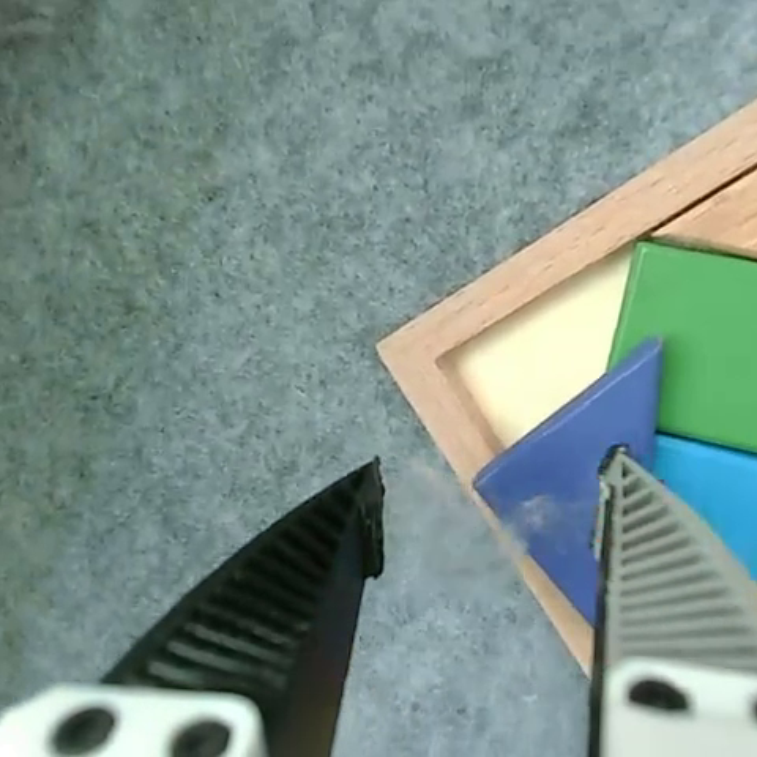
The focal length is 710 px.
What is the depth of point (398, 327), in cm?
16.0
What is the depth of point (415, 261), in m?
0.156
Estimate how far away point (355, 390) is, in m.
0.167
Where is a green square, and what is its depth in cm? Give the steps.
Location: (735, 322)
Edges: (695, 437), (736, 258)
Size in the image = √((736 - 695)² + (437 - 258)²) = 184 px
Actual size ≈ 3.4 cm
Depth = focal length × actual size / size in the image = 710 × 3.4 / 184 = 13.1 cm
